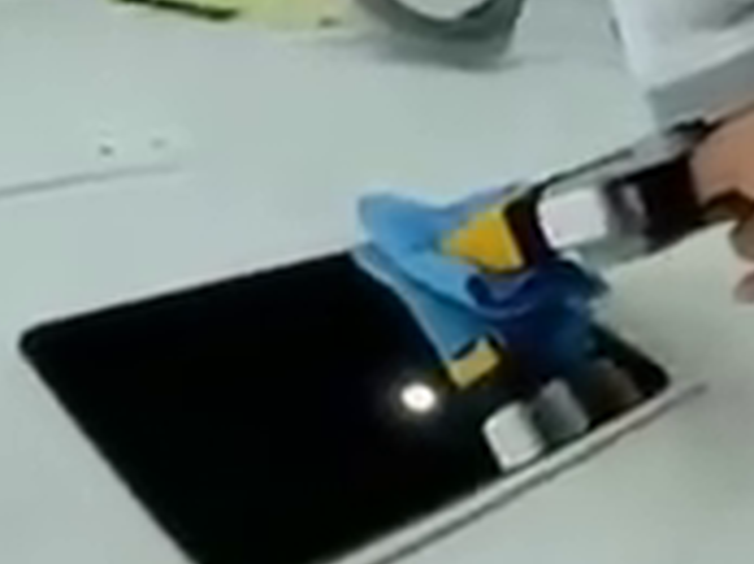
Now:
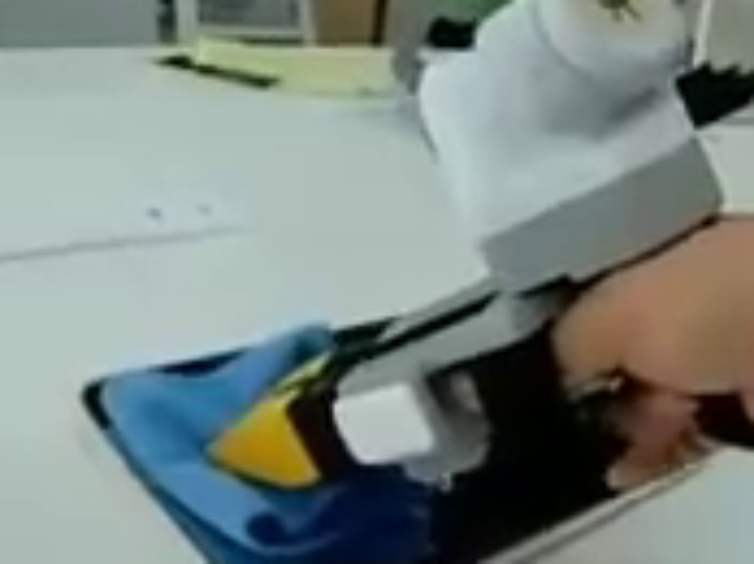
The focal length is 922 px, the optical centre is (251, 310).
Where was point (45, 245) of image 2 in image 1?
out of view
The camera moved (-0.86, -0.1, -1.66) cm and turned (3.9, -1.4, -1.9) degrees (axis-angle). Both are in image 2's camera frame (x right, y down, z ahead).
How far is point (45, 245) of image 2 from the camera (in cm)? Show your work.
Same point in image 1: out of view, so can't triangulate
Depth ~ 51.8 cm
